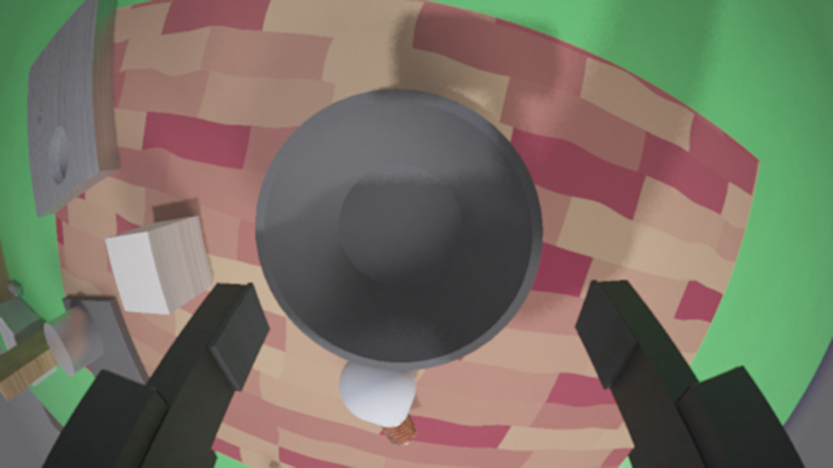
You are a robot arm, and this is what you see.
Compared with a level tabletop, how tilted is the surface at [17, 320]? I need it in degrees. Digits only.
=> 90
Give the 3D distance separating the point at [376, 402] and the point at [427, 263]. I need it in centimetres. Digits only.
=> 6.6
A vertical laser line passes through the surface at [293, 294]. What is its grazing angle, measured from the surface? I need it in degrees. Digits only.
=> 35
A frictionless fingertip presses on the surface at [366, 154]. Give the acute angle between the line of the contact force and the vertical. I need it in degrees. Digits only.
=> 50
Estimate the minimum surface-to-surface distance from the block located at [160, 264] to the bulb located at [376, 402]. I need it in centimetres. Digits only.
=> 8.6
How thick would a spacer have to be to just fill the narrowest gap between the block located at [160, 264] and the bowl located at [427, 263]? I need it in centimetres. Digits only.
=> 5.8
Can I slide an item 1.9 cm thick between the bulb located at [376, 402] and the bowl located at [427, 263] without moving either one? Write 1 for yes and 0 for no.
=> 0
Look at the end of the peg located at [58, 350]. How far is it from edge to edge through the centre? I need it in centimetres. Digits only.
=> 4.8
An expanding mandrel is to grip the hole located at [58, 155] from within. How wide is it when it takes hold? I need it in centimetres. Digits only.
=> 4.2
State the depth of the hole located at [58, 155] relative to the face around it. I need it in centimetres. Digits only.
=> 1.1
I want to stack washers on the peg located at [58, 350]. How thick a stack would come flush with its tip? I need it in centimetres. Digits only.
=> 3.9
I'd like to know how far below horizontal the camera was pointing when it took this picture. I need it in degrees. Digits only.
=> 77
